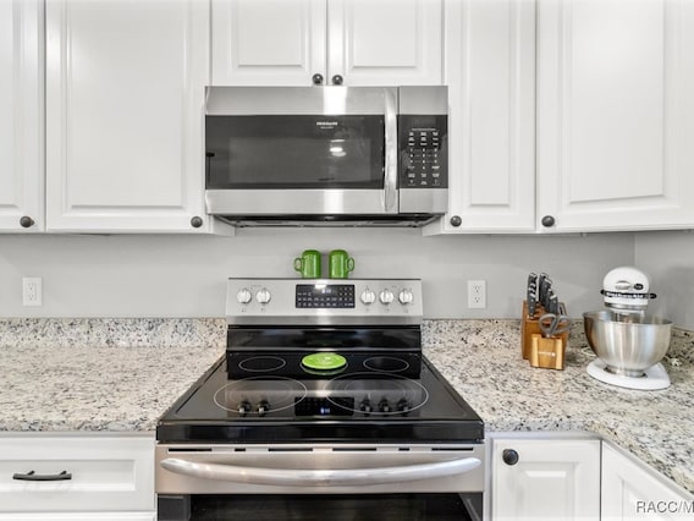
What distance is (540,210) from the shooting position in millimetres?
1282

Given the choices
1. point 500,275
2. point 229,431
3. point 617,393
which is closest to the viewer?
point 229,431

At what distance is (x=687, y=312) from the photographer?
133 centimetres

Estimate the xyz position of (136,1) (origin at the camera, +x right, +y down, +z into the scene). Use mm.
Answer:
(-700, -857, 1221)

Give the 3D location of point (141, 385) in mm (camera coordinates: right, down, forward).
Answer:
(-602, 366, 1076)

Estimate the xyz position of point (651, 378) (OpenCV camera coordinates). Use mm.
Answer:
(891, 345, 1129)

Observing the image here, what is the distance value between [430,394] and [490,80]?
1029 mm

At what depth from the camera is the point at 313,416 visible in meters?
0.92

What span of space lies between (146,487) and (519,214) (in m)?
1.34

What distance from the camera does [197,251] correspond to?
1.57 metres

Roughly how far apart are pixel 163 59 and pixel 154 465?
1.22m

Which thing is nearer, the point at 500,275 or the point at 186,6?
the point at 186,6

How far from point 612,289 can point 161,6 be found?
5.60 ft

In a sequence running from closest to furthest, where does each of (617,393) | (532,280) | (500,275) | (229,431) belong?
(229,431), (617,393), (532,280), (500,275)

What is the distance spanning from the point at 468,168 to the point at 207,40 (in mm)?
972

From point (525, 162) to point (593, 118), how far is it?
22 centimetres

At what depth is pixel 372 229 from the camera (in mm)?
1593

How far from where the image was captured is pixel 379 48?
4.13 ft

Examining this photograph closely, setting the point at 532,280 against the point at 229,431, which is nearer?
the point at 229,431

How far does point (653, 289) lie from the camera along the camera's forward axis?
148 cm

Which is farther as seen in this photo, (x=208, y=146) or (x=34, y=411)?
(x=208, y=146)

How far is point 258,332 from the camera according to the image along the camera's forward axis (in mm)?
1407

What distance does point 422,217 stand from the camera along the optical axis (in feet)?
4.53
